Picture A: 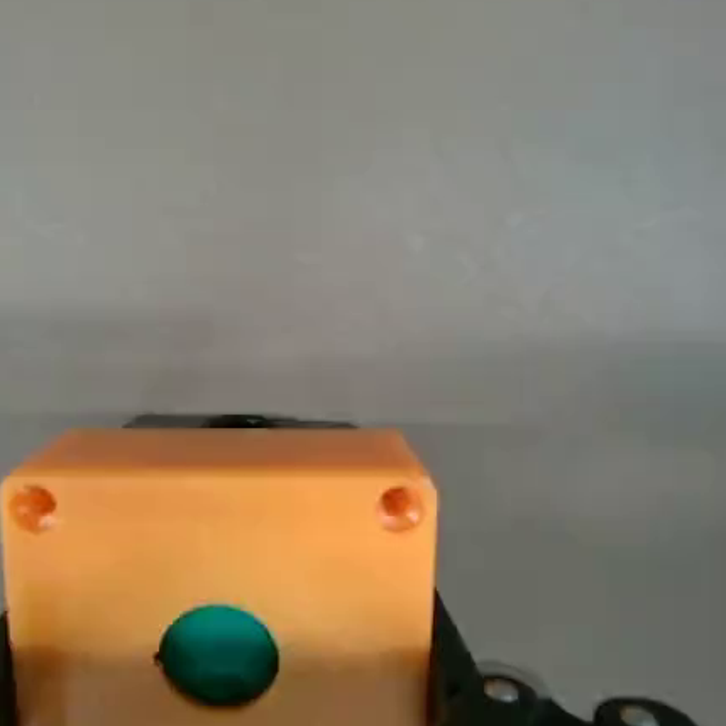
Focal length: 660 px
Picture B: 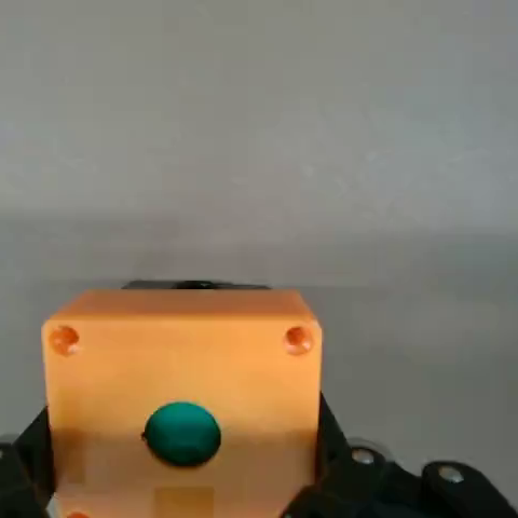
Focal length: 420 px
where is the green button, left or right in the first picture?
left
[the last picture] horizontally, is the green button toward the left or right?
left
